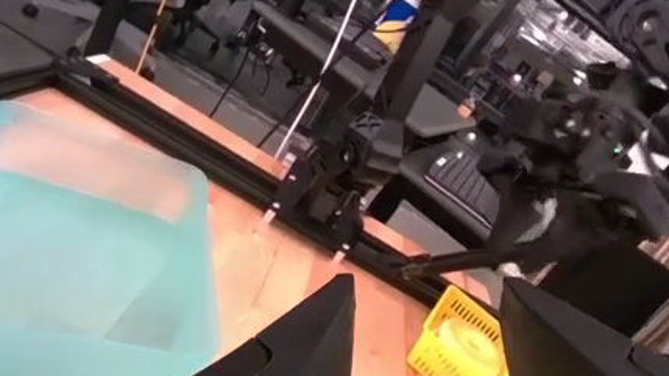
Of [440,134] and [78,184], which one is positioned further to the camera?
[440,134]

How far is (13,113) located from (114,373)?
0.269 m

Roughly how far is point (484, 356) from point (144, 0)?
2.724 meters

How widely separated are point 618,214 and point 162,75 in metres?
3.003

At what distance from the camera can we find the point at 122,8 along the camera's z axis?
2.179 m

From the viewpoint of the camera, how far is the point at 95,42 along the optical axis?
219.9cm

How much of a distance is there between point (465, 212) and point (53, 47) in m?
2.407

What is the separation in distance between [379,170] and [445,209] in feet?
1.184

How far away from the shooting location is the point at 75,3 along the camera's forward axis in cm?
306.2

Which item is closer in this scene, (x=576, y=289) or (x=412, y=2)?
(x=412, y=2)

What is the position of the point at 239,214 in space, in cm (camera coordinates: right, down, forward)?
(-11.8, 3.4, 65.1)

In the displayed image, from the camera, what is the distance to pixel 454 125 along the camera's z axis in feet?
4.195

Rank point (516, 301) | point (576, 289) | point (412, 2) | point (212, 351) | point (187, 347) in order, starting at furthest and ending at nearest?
point (576, 289) → point (412, 2) → point (187, 347) → point (212, 351) → point (516, 301)

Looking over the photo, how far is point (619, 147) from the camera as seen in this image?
0.411 meters

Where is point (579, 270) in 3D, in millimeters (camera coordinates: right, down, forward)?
(1613, 543, 3167)

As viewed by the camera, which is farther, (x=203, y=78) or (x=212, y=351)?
(x=203, y=78)

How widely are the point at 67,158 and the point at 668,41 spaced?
0.555m

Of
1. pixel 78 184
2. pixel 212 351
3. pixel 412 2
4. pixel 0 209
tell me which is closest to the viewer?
pixel 212 351

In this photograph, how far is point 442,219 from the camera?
3.165 feet

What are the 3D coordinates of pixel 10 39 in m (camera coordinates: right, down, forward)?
(-1.477, -0.676, 2.464)

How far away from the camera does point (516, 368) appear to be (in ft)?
0.294

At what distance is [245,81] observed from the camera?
349.7 centimetres

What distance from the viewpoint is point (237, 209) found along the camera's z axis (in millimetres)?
662
